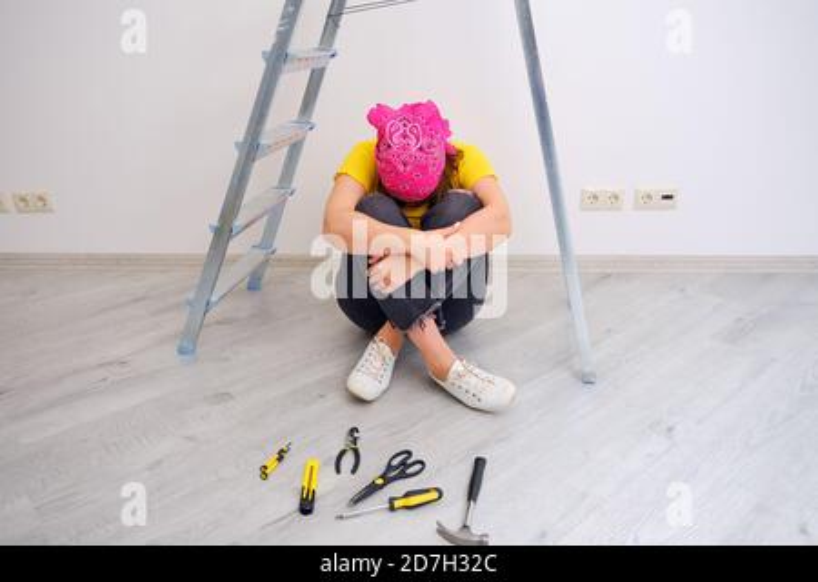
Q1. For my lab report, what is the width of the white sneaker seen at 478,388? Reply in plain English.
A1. From the image, the width of the white sneaker seen at 478,388 is estimated at 0.3 feet.

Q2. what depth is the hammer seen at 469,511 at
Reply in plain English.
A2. Measured from the camera, the hammer seen at 469,511 is 5.1 feet away.

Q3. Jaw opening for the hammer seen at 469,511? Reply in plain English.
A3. In reality, the hammer seen at 469,511 is 0.3 feet wide.

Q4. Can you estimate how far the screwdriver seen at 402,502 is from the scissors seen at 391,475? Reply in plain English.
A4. Taking depth into account, the scissors seen at 391,475 and the screwdriver seen at 402,502 are 0.3 feet apart.

